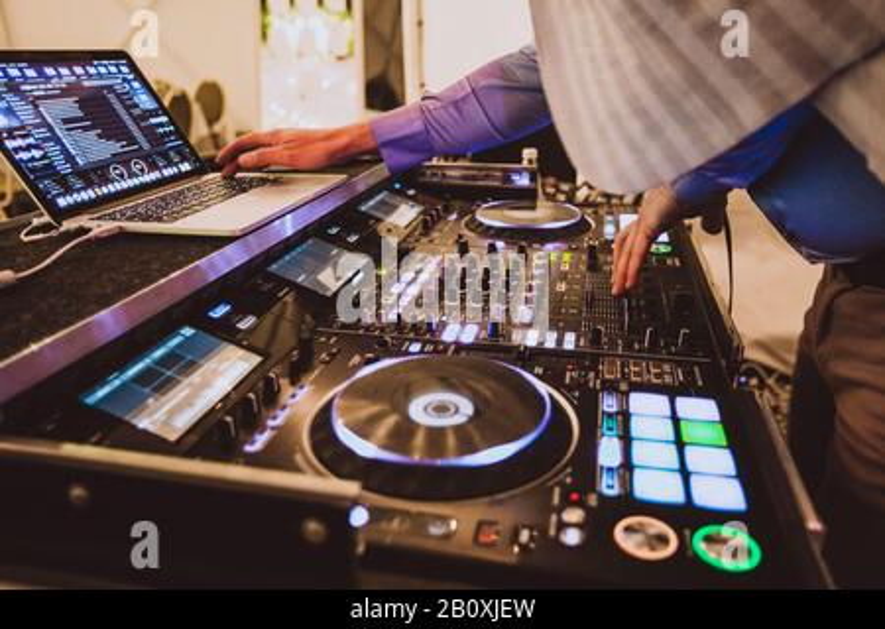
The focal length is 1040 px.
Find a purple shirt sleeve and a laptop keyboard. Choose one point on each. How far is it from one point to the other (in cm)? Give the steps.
Purple shirt sleeve: at (467, 114), depth ≈ 136.2 cm
Laptop keyboard: at (185, 201), depth ≈ 115.5 cm
Difference across the image ≈ 34.6 cm
Depth difference = 136.2 - 115.5 = 20.7 cm
Total distance = √(difference across the image² + depth difference²) = √(34.6² + 20.7²) = 40.3 cm
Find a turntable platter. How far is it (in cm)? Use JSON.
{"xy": [441, 429], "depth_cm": 84.5}
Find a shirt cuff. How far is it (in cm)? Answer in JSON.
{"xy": [402, 138], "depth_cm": 136.5}
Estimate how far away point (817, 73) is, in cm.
82.2
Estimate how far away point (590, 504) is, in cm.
80.8
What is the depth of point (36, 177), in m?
1.058
